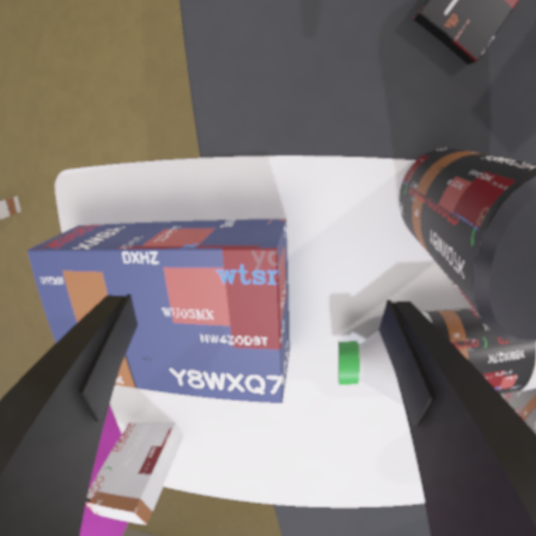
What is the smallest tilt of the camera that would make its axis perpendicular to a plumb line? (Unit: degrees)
about 66 degrees
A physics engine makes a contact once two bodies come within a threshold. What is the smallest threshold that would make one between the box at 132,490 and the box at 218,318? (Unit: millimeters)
about 100 mm
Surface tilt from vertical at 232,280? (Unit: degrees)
about 90 degrees
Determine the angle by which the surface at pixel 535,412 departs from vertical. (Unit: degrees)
about 6 degrees
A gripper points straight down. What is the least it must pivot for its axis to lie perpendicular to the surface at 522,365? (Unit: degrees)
about 16 degrees
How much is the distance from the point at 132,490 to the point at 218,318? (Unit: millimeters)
about 192 mm
